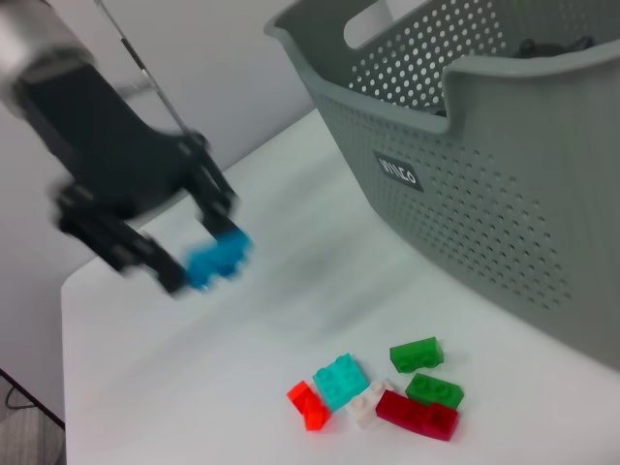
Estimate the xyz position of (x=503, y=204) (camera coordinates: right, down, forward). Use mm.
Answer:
(92, -15, 290)

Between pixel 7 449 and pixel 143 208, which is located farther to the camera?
pixel 7 449

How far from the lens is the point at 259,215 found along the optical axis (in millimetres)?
662

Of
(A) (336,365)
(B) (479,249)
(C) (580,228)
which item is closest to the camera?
(C) (580,228)

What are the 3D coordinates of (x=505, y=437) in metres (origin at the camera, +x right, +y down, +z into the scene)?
(0.104, 0.112, 0.327)

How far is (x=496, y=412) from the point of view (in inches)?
13.42

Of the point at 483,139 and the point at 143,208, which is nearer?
the point at 483,139

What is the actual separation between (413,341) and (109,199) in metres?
0.221

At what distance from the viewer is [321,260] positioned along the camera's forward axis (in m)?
0.538

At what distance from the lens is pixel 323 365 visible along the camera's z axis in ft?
1.424

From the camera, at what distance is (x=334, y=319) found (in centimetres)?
46.7

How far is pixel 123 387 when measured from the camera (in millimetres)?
529

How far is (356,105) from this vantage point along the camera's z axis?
362mm

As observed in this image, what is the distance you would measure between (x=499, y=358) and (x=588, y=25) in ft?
1.048

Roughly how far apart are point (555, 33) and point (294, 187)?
0.306m

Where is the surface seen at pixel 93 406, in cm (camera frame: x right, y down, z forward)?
(-19.9, 15.3, 52.9)

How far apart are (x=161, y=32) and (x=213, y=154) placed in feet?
0.551

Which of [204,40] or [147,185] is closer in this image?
[147,185]

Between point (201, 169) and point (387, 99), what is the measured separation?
235 millimetres

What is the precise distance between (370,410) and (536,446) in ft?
0.328

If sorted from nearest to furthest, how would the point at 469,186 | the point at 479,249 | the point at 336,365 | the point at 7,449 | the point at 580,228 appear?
the point at 580,228
the point at 469,186
the point at 479,249
the point at 336,365
the point at 7,449

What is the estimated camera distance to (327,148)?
0.710 m

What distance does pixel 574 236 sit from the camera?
260 millimetres
